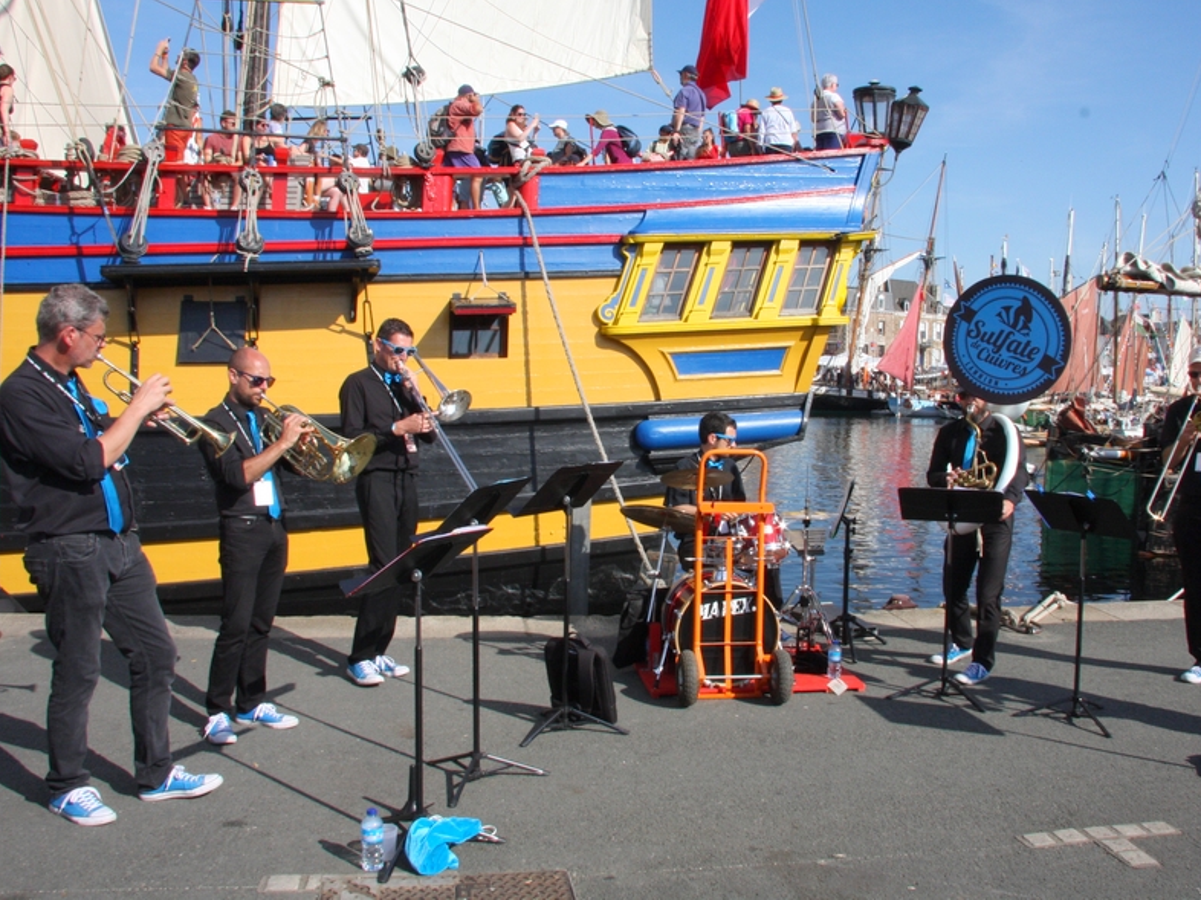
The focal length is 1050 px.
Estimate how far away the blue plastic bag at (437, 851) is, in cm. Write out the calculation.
Endpoints: (407, 831), (481, 831)
True size ~ 27.0 cm
Apparent size = 481 - 407 = 74 px
Distance = focal length * true size / apparent size = 1050 * 27.0 / 74 = 383.1 cm
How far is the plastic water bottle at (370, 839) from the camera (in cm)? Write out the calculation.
Endpoints: (372, 806), (372, 872)
True size ~ 23.9 cm
Apparent size = 872 - 806 = 66 px
Distance = focal length * true size / apparent size = 1050 * 23.9 / 66 = 380.2 cm
